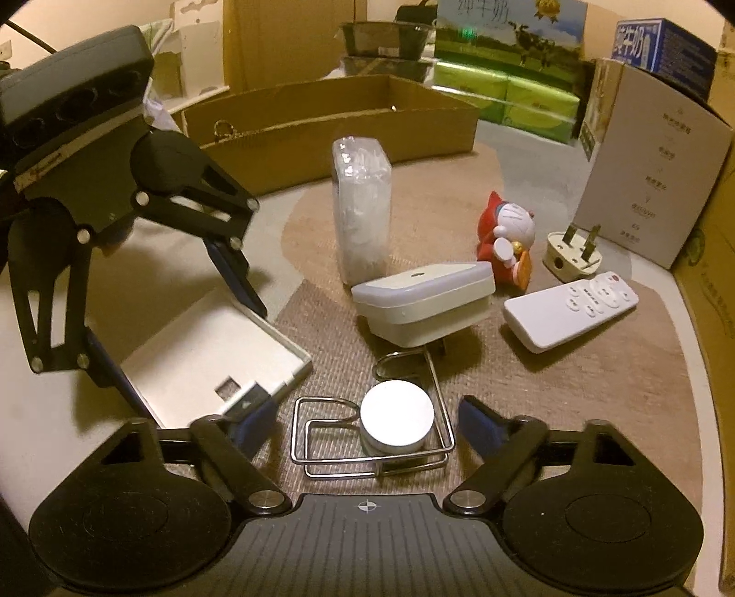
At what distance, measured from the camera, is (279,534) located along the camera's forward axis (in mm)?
44

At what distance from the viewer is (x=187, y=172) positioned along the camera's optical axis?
0.547 ft

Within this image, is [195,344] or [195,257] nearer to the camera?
[195,344]

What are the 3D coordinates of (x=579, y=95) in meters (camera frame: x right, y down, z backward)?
(0.396, -0.414, -0.447)

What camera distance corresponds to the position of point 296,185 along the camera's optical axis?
31.9 centimetres

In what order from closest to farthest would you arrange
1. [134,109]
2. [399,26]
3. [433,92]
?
[134,109], [433,92], [399,26]

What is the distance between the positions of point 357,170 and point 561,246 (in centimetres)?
17.5

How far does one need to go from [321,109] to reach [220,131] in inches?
6.23

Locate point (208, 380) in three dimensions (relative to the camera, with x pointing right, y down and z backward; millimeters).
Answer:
(-88, 35, -175)

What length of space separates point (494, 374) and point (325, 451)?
0.101 m

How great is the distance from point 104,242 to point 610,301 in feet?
1.074

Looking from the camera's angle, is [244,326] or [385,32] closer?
[244,326]

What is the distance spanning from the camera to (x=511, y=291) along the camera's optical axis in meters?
0.227

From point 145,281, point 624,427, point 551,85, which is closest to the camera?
point 624,427

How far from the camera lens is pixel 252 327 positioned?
20.0 cm

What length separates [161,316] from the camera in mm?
207

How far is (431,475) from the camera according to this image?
0.481 feet

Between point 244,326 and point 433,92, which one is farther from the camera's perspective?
point 433,92

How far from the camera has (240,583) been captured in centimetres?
3.3

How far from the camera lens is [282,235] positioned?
263 mm

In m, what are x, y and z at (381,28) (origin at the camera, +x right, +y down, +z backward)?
(0.028, -0.575, -0.504)

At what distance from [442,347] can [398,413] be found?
7.0 cm

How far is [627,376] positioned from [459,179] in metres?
0.258
